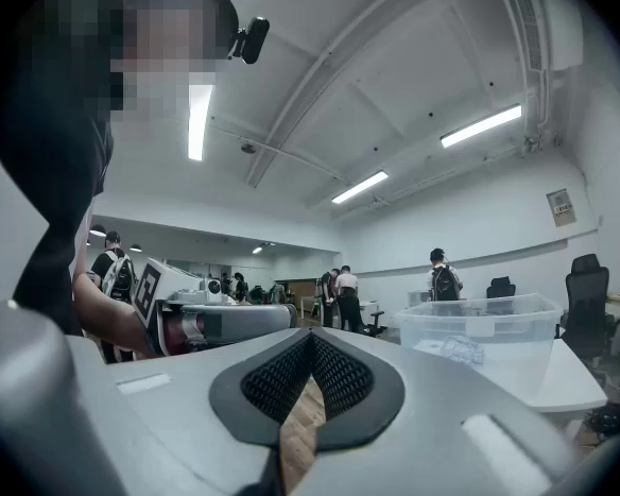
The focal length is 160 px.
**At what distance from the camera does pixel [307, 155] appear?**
About 8.9 feet

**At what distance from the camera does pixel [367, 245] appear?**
About 13.5 feet

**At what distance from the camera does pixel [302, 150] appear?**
About 8.5 feet

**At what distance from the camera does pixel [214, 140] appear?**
About 7.3 feet

